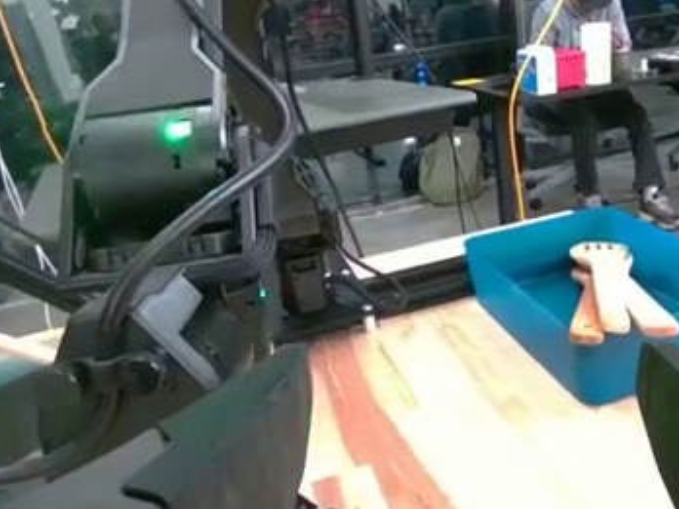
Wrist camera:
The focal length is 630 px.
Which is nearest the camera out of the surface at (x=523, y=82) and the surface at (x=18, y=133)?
the surface at (x=523, y=82)
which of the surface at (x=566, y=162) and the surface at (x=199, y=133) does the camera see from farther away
the surface at (x=566, y=162)
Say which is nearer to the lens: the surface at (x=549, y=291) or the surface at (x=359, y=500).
the surface at (x=359, y=500)
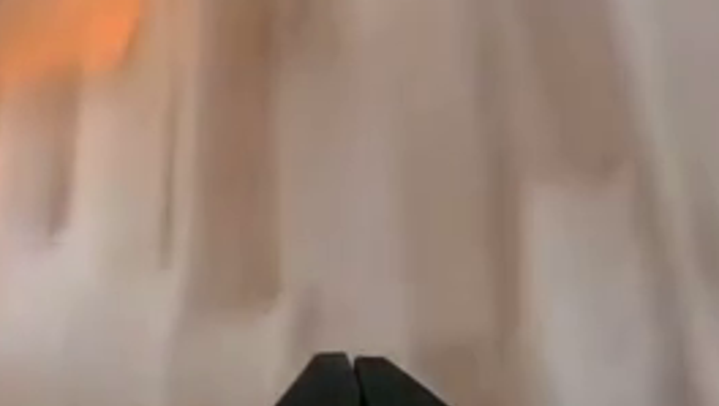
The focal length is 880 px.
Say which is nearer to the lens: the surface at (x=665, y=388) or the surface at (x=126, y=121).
the surface at (x=665, y=388)
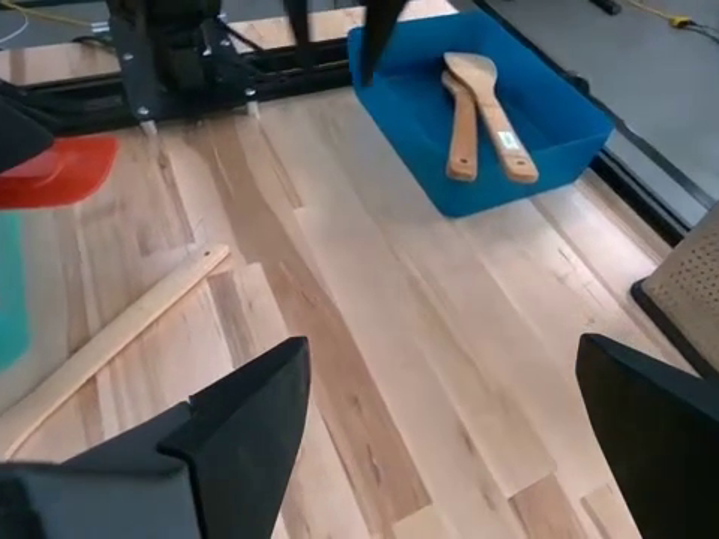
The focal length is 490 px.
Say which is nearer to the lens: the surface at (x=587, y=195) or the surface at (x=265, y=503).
the surface at (x=265, y=503)
